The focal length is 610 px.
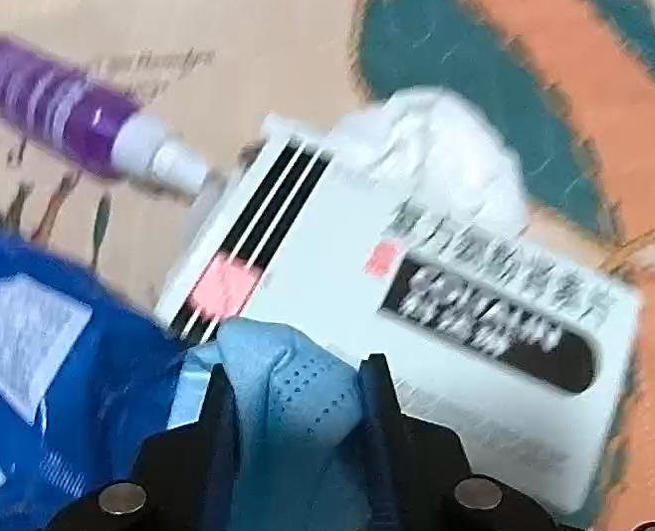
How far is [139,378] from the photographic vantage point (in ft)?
0.501

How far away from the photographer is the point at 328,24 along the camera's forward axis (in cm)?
24.6

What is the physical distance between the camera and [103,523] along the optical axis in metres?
0.071

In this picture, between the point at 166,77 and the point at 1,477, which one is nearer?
the point at 1,477

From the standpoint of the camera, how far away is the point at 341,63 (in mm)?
237

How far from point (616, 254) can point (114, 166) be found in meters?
0.178

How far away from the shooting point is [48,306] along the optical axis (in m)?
0.152

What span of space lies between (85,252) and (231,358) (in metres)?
0.113

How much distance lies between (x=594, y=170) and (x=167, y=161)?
152 millimetres

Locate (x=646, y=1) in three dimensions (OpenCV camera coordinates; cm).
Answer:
(14.8, -11.8, 23.5)

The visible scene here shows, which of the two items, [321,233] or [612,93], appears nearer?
[321,233]

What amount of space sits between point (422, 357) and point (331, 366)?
42 mm

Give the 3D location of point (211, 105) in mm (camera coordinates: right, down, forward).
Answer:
(-46, -63, 234)

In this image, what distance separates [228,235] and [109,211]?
74 millimetres

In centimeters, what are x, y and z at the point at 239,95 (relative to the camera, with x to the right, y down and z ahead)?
(-3.5, -6.7, 23.5)

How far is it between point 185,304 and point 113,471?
0.049 meters

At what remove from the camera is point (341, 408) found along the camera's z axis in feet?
0.387

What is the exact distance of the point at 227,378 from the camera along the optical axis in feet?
0.394

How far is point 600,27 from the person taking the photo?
0.759ft

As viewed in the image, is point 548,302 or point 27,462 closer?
point 27,462

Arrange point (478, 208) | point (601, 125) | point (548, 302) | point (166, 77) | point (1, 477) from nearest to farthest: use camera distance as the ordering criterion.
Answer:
point (1, 477), point (548, 302), point (478, 208), point (601, 125), point (166, 77)

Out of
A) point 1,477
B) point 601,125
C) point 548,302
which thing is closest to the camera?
point 1,477

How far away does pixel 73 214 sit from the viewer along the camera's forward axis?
8.61 inches
